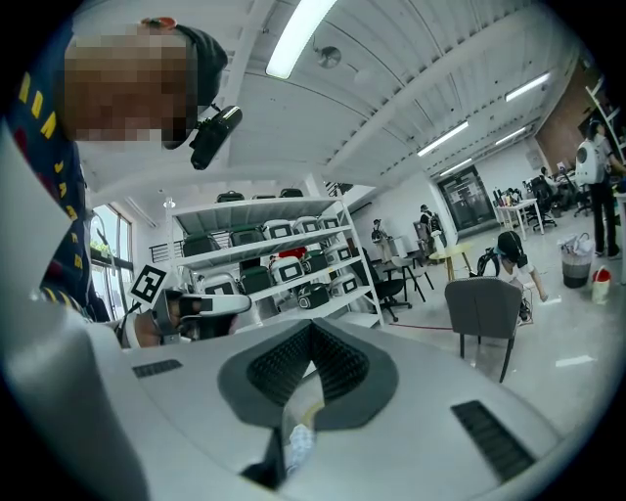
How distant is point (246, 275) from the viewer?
1368mm

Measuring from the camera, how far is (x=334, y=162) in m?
2.717

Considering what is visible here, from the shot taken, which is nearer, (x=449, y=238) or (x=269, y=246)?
(x=269, y=246)

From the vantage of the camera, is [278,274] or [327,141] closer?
[278,274]

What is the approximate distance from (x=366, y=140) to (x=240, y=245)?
100.32 inches

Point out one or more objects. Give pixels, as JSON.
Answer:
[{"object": "checked garment", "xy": [298, 441]}, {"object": "grey chair", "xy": [484, 308]}]

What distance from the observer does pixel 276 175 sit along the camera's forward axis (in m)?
2.380

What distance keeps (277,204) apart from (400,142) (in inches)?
122.11

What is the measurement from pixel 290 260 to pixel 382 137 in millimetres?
2916

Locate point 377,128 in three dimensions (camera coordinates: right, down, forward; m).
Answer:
(1.002, -1.886, 1.876)

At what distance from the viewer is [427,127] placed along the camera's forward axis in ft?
6.911

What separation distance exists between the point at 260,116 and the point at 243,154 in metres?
0.673

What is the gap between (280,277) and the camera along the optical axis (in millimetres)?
1468

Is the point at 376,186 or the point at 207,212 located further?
the point at 376,186

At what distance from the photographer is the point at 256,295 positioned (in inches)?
47.02

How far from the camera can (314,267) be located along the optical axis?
168.6cm

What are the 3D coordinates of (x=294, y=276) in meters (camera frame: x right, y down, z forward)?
(-0.204, 0.313, 1.540)

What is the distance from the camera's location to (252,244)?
129.5cm
